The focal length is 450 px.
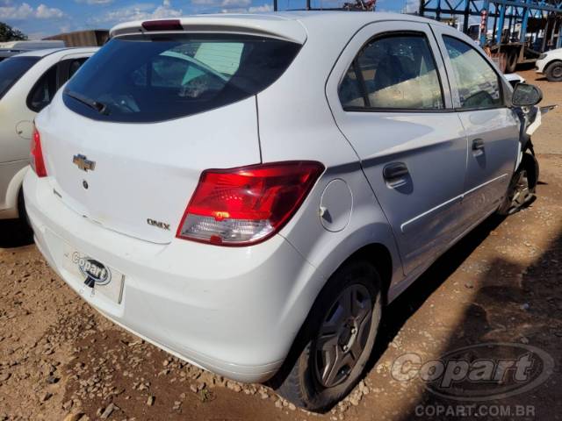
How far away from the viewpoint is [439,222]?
256 centimetres

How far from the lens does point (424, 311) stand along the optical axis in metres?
2.87

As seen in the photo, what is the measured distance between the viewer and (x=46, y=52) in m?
4.14

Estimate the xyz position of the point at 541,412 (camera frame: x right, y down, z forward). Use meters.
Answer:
(1.19, 0.93, 2.08)

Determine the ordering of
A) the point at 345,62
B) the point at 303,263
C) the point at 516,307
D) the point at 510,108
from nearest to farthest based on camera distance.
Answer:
1. the point at 303,263
2. the point at 345,62
3. the point at 516,307
4. the point at 510,108

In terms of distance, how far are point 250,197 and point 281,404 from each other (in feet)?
3.79

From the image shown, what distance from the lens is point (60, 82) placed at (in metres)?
3.97

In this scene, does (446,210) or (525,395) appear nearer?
(525,395)

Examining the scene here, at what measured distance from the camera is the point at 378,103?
7.02 ft

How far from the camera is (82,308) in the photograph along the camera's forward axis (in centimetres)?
291

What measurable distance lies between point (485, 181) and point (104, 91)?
8.00 feet

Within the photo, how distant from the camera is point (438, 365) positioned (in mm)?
2395

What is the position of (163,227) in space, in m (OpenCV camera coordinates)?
(-0.43, 0.06, 1.66)

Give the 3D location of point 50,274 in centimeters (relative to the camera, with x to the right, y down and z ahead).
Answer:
(-171, 48, 337)

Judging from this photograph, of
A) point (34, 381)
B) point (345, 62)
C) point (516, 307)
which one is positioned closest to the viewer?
point (345, 62)

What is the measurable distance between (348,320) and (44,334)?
183 cm

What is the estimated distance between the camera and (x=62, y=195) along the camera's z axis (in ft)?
6.90

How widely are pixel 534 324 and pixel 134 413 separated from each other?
227 cm

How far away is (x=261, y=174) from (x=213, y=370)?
76 centimetres

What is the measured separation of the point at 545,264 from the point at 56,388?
3.35 m

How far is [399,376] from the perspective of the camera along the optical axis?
232 cm

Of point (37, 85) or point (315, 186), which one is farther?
point (37, 85)
